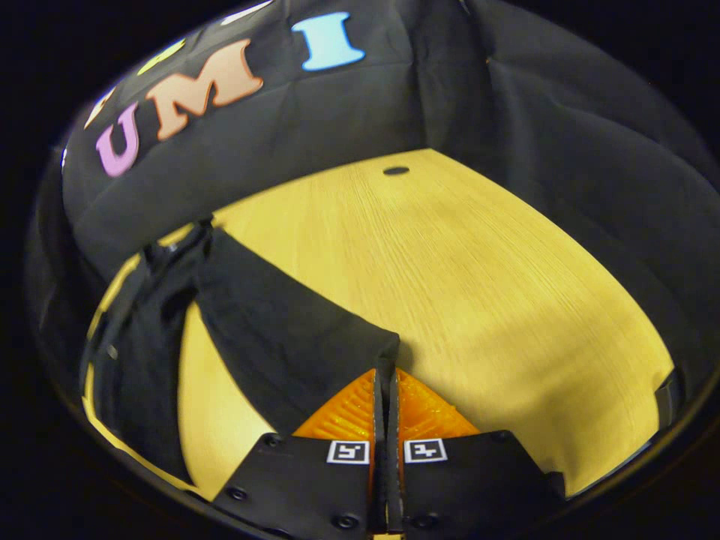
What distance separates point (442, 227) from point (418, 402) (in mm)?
234

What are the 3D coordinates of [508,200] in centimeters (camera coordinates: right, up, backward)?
(21.1, 12.1, -30.1)

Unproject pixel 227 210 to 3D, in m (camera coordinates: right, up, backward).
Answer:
(-0.350, 0.186, -0.570)

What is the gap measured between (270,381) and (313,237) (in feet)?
0.715

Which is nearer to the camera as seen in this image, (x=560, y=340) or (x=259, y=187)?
(x=560, y=340)

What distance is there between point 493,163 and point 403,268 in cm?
70.8

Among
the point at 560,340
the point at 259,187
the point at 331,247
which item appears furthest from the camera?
the point at 259,187

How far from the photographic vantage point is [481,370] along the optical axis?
0.466 feet

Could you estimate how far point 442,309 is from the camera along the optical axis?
0.192 meters

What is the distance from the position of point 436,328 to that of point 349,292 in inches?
3.59

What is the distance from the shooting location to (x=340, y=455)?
0.058 meters

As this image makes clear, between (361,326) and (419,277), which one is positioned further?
(419,277)

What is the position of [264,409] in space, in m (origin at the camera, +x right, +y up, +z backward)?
(-0.076, -0.117, -0.149)

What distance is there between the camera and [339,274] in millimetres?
256

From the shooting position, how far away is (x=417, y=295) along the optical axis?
21.0 cm

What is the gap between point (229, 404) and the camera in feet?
0.526

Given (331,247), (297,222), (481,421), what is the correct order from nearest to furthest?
(481,421) → (331,247) → (297,222)

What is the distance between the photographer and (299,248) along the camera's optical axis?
31.4cm

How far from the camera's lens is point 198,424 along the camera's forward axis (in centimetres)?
14.4

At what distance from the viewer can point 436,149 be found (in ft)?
2.030

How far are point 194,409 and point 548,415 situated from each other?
0.299m

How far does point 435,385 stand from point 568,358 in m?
0.110

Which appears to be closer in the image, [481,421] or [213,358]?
[481,421]
